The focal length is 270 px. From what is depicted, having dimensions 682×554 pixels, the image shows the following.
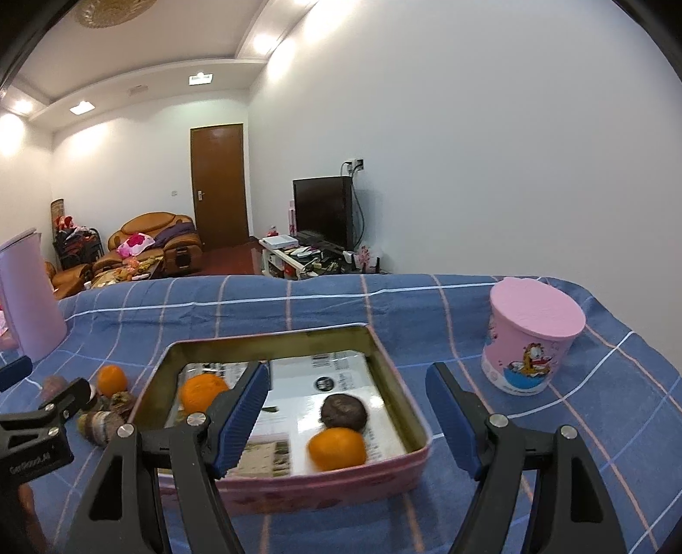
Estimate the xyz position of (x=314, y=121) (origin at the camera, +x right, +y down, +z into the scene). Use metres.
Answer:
(-0.220, -1.282, 1.919)

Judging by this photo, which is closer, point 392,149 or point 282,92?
point 392,149

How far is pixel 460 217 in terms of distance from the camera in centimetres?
103.7

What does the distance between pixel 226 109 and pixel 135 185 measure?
1874 mm

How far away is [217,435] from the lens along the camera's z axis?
0.06 m

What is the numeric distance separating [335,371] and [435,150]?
1.14 meters

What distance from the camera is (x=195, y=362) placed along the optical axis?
9.26 inches

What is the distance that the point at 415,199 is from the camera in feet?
4.07

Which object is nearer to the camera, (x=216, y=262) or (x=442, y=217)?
(x=442, y=217)

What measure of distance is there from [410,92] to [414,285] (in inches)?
49.10

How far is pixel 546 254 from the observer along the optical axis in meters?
0.72

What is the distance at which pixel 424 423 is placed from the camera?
0.435 ft

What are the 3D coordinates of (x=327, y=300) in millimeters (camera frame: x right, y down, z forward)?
(-16, 26, 298)

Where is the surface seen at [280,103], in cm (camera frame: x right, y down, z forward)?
(-67.7, -194.6, 246.1)

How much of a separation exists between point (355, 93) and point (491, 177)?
3.593ft

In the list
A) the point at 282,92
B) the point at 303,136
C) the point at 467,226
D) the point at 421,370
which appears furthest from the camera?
the point at 282,92

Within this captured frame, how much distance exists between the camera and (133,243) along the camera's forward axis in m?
2.61

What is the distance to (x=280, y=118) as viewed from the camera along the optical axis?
251.1cm

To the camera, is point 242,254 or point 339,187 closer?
point 339,187

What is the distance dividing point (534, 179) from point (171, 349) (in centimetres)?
105.9

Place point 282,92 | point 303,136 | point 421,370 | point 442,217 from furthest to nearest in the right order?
point 282,92 > point 303,136 > point 442,217 > point 421,370

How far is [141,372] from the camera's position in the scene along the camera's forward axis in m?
0.23

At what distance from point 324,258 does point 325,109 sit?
119.8 cm
